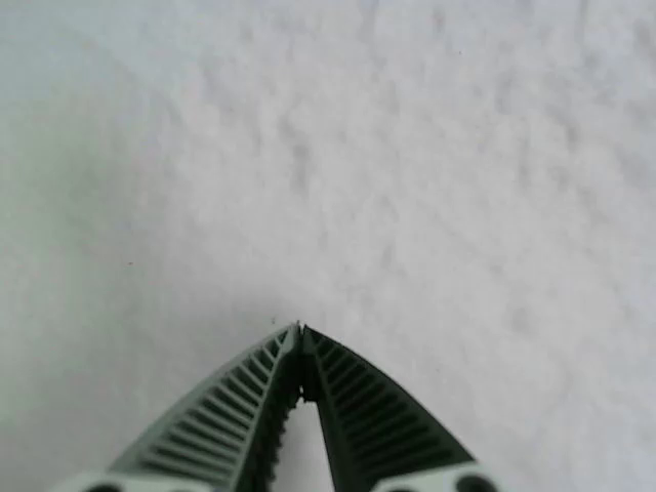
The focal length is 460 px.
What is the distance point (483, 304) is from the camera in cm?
12.7

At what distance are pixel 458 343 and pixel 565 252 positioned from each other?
38mm

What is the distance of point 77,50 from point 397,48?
0.11 m

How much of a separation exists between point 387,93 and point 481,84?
2.7cm

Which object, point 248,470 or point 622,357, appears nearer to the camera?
point 248,470

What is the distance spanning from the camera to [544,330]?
12.4 cm

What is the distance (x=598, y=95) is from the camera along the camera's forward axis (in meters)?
0.13

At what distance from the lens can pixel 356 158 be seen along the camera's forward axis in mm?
137

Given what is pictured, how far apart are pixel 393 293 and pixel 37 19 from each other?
155mm

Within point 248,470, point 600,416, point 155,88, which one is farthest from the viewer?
point 155,88

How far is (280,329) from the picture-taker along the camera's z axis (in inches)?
5.18

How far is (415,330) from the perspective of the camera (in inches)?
5.03

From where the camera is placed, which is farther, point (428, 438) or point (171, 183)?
point (171, 183)

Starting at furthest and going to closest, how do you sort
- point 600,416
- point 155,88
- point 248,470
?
point 155,88 → point 600,416 → point 248,470

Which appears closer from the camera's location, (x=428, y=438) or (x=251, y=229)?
(x=428, y=438)

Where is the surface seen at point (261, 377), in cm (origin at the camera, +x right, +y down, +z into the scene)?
(-1.5, 3.0, 10.4)

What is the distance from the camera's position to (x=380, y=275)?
0.430 ft

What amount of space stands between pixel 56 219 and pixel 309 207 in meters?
0.08

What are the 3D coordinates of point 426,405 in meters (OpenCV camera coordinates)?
(0.027, 0.044, 0.125)

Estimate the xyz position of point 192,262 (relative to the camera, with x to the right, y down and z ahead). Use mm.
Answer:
(-41, 6, 138)

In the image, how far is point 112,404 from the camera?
135mm

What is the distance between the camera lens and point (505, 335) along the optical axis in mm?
125

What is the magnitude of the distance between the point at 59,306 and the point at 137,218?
3.5 cm
